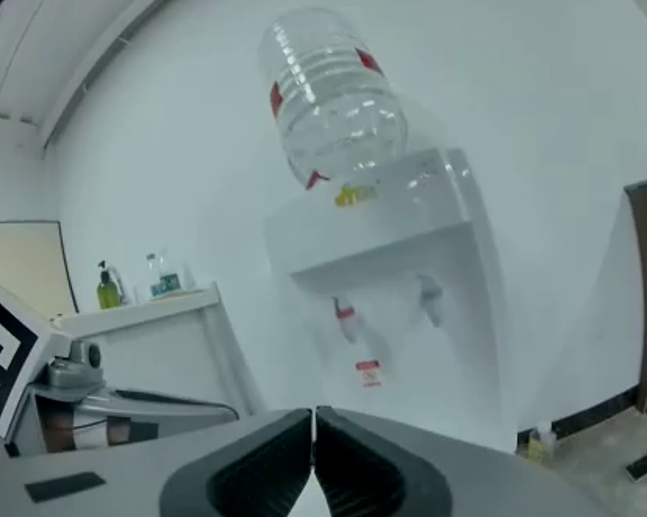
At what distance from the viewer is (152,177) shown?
0.915 m

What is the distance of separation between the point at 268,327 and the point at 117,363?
0.436 m

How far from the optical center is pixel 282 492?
6.5cm

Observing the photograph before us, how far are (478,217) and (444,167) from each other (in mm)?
71

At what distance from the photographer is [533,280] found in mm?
495

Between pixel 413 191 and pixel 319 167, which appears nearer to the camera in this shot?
pixel 413 191

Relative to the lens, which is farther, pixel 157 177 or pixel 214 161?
pixel 157 177

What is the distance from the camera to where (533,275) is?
0.496m

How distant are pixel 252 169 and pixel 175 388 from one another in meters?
0.721

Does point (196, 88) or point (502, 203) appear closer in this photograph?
point (502, 203)

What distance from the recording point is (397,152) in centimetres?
38.8

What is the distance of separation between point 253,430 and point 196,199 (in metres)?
0.913

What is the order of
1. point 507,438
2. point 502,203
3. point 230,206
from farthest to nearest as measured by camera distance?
point 230,206 > point 502,203 > point 507,438

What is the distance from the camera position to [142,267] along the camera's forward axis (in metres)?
0.935

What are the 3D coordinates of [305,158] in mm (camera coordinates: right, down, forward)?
(-31, -177, 406)

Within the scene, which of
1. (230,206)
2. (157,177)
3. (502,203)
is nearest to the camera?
(502,203)

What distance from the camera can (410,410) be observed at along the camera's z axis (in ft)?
0.975

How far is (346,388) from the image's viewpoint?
1.077 ft

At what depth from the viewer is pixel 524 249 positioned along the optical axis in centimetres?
50.6

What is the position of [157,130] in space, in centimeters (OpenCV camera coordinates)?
(-77.1, -63.0, 92.1)

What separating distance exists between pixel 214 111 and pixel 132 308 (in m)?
0.760

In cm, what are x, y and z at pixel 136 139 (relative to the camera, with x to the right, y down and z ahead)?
(-95.2, -64.8, 98.1)

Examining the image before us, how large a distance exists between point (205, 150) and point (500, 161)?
94.8 centimetres
